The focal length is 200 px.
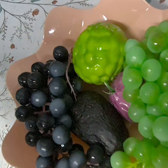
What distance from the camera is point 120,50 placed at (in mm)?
219

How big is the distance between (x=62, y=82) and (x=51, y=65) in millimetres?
23

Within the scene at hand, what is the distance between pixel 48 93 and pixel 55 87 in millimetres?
18

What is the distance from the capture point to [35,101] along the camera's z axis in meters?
0.222

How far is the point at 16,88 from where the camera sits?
27.2 cm

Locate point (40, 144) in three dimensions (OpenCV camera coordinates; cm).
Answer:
(-4.2, 5.7, 20.2)

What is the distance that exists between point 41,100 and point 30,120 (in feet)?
0.074

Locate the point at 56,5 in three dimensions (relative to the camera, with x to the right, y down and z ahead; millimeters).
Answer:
(-48, -134, 384)

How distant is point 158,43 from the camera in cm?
18.0

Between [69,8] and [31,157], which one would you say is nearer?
[31,157]

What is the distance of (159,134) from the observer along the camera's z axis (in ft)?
0.489

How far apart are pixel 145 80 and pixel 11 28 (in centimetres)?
32.1

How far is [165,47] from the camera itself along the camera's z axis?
0.179 metres

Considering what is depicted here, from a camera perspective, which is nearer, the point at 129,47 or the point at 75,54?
the point at 129,47

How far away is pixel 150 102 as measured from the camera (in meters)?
0.165

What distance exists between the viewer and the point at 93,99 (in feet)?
0.741

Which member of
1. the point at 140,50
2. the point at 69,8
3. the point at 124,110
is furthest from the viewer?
the point at 69,8

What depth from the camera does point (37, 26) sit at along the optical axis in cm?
38.6

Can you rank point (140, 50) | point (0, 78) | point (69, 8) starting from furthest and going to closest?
point (0, 78) → point (69, 8) → point (140, 50)

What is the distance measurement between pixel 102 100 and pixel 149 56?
0.073 m

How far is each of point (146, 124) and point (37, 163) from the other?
0.115 meters

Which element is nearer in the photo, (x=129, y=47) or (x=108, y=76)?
(x=129, y=47)

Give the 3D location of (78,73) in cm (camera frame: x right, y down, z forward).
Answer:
(-0.5, -1.1, 23.5)
